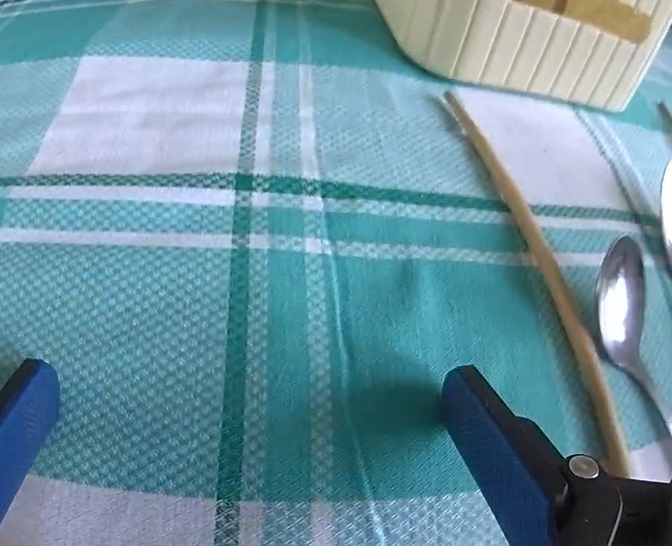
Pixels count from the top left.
Question: depth from camera for point <382, 416>
I need it in centimeters.
Answer: 11.5 cm

Question: Which one is closer to the lens, point <99, 506> or point <516, 81>, in this image?
Answer: point <99, 506>

Question: So is point <408, 285> further from the camera than 21 cm, would you say?
Answer: no

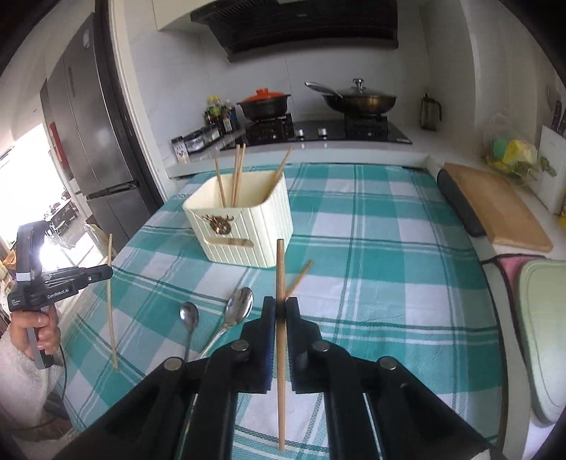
Question: depth from camera for point <156, 311>
I need it in centimeters.
Answer: 34.1 cm

Question: Which one is closer to the lens, point <382, 143> or point <422, 192>, in this image?
Answer: point <422, 192>

Question: So is point <162, 291> further from the camera than 20 cm, would you say?
Answer: yes

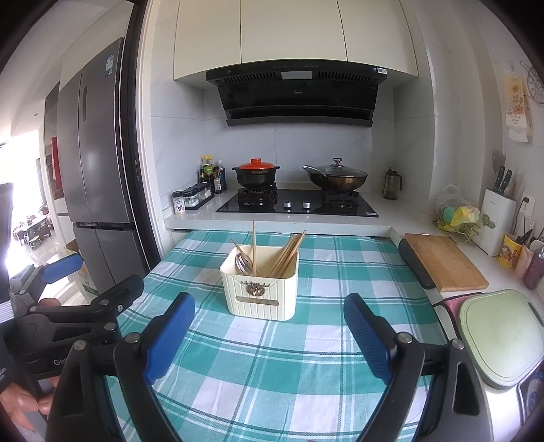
Question: depth from camera for point <317, 192>
I need it in centimeters.
Answer: 122.2 cm

Question: So is point <361, 78> further from the camera than 58 cm, would you say?
Answer: yes

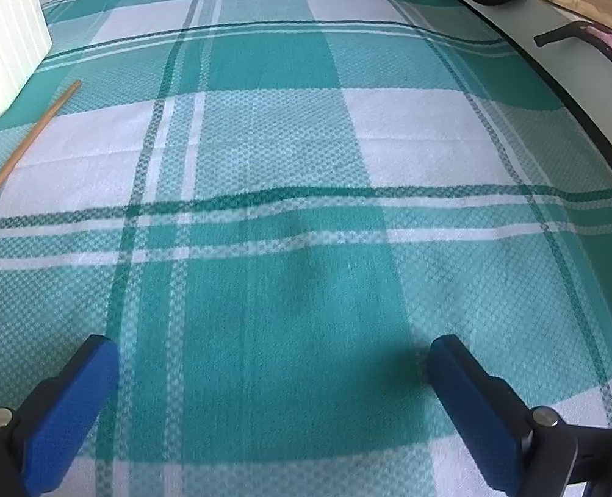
Question: depth from camera for point <264, 107>
I need it in centimeters.
Answer: 17.8 cm

Question: So is point <255, 14> further from the camera than 17 cm, would you say?
Answer: yes

